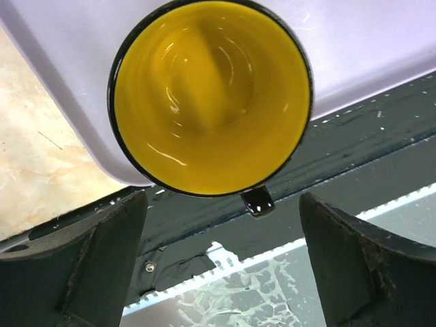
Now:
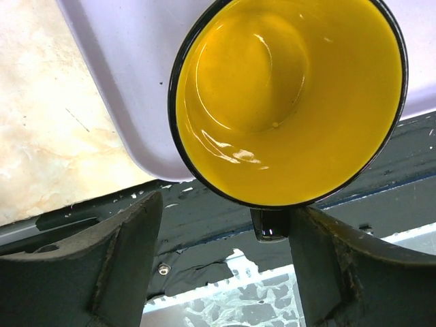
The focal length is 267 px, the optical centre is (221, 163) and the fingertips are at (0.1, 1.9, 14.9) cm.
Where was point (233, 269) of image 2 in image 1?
[215, 260]
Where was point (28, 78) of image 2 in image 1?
[1, 109]
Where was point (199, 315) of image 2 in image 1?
[190, 306]
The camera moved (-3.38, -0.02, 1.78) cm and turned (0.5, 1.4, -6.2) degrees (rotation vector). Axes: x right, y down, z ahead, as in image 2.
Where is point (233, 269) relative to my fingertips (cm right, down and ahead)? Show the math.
Same point in image 1: (215, 260)
Lens distortion: small
With the camera's turn undone = (215, 260) rotated by (-0.5, -1.4, 6.2) degrees = (198, 261)
Disparity in x = 198 - 233 = -35 px
Pixels from centre = 198 - 221 = -23 px
Depth = (focal length * move right - pixels from centre * move ahead) / disparity = (267 * (-3.38) - (-23) * 1.78) / (-35) = (-902.46 - (-40.94)) / (-35) = -861.52 / (-35) = 24.6 cm
Right of the camera = (x - centre x) * depth / focal length = (233 - 221) * 24.6 / 267 = 1.1 cm
Down from the camera = (y - centre y) * depth / focal length = (269 - 163) * 24.6 / 267 = 9.8 cm
Offset = (right, down, depth) - fingertips = (1.1, 9.8, 24.6) - (0.1, 1.9, 14.9) = (1.0, 7.9, 9.7) cm
Between the fingers? no
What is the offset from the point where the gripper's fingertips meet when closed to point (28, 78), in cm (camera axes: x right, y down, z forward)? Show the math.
Same point in image 1: (1, 109)
Lens distortion: small
With the camera's turn undone = (1, 109) rotated by (-0.5, -1.4, 6.2) degrees = (-2, 86)
Disparity in x = -2 - 28 = -30 px
Pixels from centre = -2 - 221 = -223 px
Depth = (focal length * move right - pixels from centre * move ahead) / disparity = (267 * (-3.38) - (-223) * 1.78) / (-30) = (-902.46 - (-396.94)) / (-30) = -505.52 / (-30) = 16.9 cm
Right of the camera: about -12.4 cm
Down from the camera: about -5.4 cm
Offset = (right, down, depth) - fingertips = (-12.4, -5.4, 16.9) - (0.1, 1.9, 14.9) = (-12.5, -7.3, 2.0) cm
Between the fingers? no
